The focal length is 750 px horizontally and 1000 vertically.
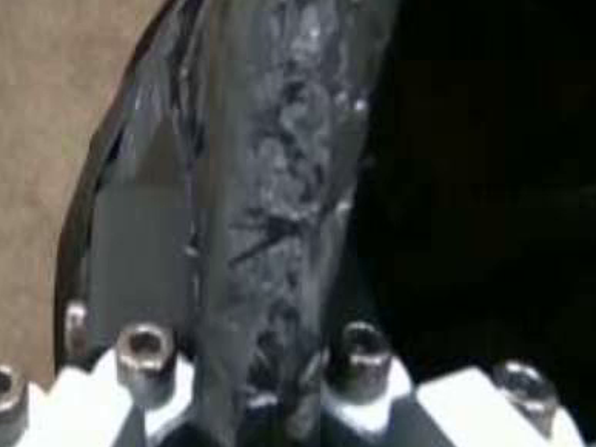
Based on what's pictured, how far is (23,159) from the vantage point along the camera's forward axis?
28.04 inches

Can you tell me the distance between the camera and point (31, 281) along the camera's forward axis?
65.1 centimetres

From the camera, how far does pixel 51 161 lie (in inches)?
28.45

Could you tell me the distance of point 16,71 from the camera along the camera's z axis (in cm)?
76.5

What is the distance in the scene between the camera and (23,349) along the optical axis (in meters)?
0.62

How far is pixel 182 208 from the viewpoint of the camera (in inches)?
4.51

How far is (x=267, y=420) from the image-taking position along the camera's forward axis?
0.09m

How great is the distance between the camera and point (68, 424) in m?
0.08
